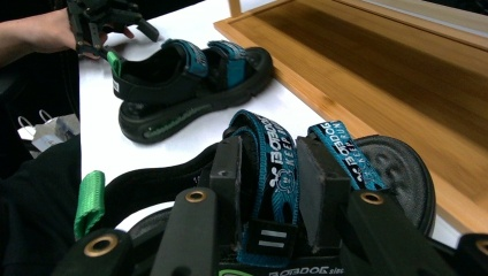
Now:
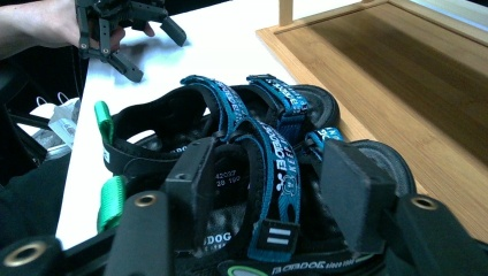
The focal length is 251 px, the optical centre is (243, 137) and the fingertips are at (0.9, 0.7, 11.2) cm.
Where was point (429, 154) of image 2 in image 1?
[332, 78]
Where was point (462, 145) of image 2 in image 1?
[352, 71]
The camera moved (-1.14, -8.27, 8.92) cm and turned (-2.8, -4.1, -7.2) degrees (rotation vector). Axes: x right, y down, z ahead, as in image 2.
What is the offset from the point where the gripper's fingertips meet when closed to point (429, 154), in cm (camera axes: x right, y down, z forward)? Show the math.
In image 1: (332, 78)
Lens distortion: small
Corrected for the turn = (332, 78) rotated by (2.8, 4.1, 7.2) degrees = (362, 76)
Parallax in y = 76 − 154 = -78 px
Pixels from centre = 76 − 137 = -61 px
Depth = (focal length × move down − pixels from centre × move ahead) / parallax = (251 × (-8.27) − (-61) × 8.92) / (-78) = (-2075.77 − (-544.12)) / (-78) = -1531.65 / (-78) = 19.6 cm
Right of the camera ≈ 14.7 cm
Down from the camera ≈ 1.3 cm
From the fingertips = (right, down, depth) − fingertips = (14.7, 1.3, 19.6) − (0.9, 0.7, 11.2) = (13.8, 0.6, 8.4) cm
Between the fingers? no
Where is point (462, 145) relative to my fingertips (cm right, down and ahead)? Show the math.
In image 1: (352, 71)
Lens distortion: small
Corrected for the turn = (352, 71) rotated by (2.8, 4.1, 7.2) degrees = (384, 71)
Parallax in x = 384 − 462 = -78 px
Pixels from centre = 384 − 243 = 141 px
Depth = (focal length × move right − pixels from centre × move ahead) / parallax = (251 × (-1.14) − 141 × 8.92) / (-78) = (-286.14 − 1257.72) / (-78) = -1543.86 / (-78) = 19.8 cm
Right of the camera = (x − centre x) × depth / focal length = (462 − 243) × 19.8 / 251 = 17.3 cm
Down from the camera = (y − centre y) × depth / focal length = (145 − 137) × 19.8 / 251 = 0.6 cm
From the fingertips = (right, down, depth) − fingertips = (17.3, 0.6, 19.8) − (0.9, 0.7, 11.2) = (16.4, -0.1, 8.6) cm
Between the fingers? no
